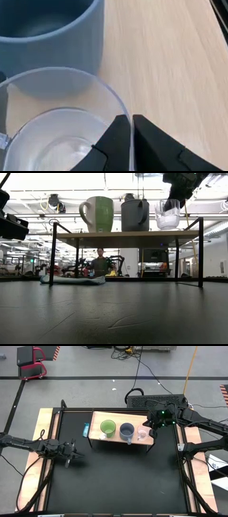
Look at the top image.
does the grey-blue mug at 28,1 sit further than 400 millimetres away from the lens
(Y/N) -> N
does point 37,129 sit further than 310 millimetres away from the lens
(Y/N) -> N
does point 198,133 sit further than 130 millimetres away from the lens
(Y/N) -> Y
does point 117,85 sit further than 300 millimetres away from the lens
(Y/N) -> N
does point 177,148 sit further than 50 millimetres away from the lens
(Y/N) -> Y
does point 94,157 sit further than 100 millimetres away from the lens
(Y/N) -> N
